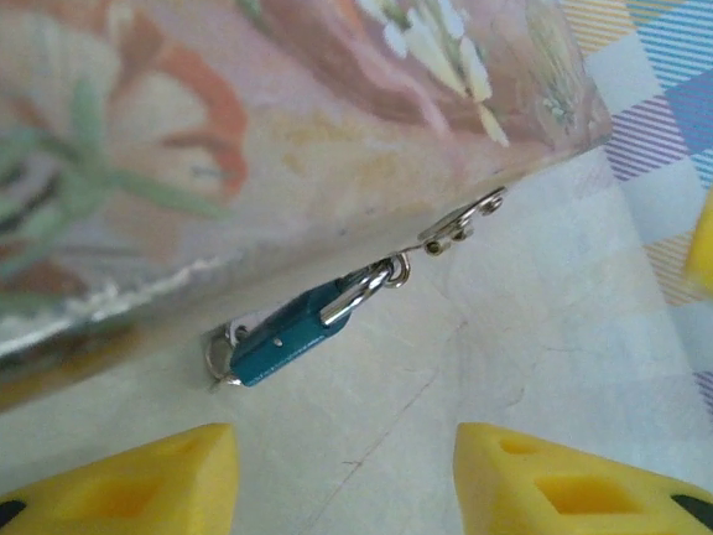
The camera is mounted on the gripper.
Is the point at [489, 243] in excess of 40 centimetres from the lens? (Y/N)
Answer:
N
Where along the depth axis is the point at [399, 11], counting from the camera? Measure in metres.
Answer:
0.07 metres
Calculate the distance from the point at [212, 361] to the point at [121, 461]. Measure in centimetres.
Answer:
5 centimetres
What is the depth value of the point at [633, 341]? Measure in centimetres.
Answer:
43 centimetres
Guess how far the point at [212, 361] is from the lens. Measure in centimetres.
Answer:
13 centimetres
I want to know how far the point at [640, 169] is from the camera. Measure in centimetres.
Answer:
64 centimetres
